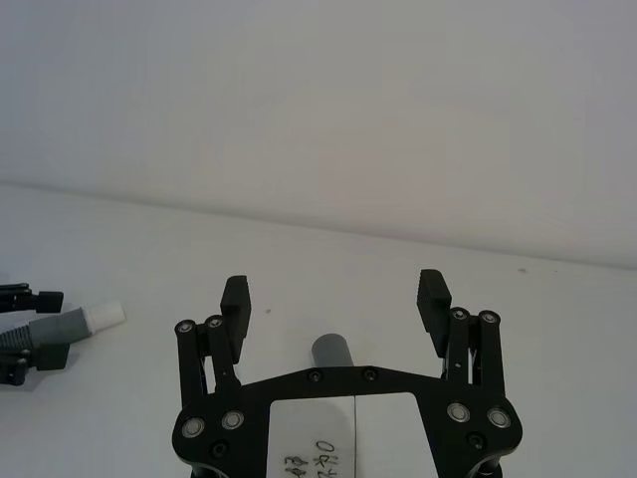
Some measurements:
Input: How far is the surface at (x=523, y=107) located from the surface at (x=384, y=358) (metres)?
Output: 0.247 metres.
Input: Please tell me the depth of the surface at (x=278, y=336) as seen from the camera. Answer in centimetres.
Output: 31.3 centimetres.
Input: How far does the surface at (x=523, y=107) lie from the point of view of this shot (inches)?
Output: 13.3 inches.
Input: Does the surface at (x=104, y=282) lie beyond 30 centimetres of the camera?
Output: Yes.
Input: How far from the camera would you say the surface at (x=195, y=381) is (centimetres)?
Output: 12.6 centimetres.
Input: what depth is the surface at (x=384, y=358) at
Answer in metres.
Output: 0.290 metres.
